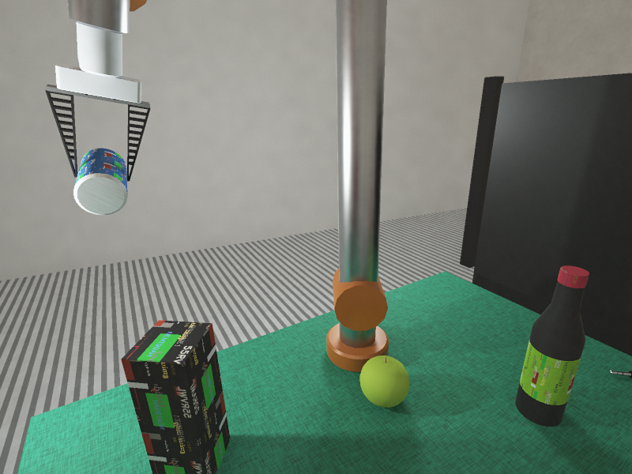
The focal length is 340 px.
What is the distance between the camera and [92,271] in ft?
8.196

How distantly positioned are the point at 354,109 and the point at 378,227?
0.182 metres

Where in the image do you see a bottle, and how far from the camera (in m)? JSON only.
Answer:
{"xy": [554, 351], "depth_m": 0.449}

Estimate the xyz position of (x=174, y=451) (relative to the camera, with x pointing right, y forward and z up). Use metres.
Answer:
(-0.164, 0.397, -0.249)

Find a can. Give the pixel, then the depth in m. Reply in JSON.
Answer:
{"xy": [101, 182], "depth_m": 0.484}

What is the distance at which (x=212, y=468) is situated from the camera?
1.392 ft

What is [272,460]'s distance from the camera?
1.479 feet

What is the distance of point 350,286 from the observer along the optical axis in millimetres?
550

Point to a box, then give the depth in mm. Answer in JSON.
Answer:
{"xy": [178, 397], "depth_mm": 365}

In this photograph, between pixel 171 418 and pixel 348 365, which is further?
pixel 348 365

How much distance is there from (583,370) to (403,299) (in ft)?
1.152

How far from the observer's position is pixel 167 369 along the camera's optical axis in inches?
13.90

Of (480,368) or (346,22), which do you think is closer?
(346,22)

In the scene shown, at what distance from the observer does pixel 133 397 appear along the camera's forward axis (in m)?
0.375

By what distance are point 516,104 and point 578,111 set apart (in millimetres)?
141

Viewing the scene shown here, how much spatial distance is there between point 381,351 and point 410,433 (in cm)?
13.8

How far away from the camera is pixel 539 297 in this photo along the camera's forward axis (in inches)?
34.92

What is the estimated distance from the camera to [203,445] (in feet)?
1.302

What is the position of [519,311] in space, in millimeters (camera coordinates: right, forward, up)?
(450, 758, -165)

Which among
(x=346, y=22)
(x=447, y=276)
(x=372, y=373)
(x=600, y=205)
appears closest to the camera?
(x=346, y=22)
